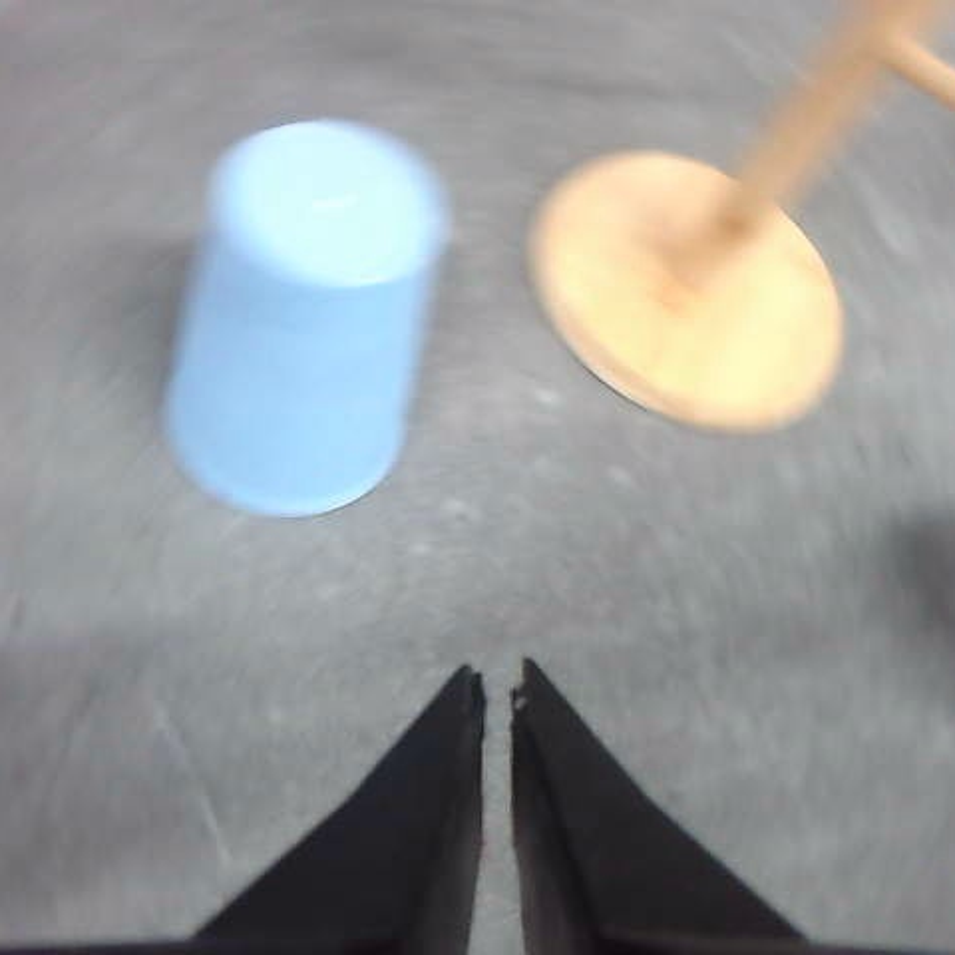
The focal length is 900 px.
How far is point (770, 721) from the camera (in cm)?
33.3
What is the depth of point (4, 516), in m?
0.29
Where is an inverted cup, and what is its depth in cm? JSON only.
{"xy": [303, 317], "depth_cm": 24.6}
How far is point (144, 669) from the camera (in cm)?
28.1
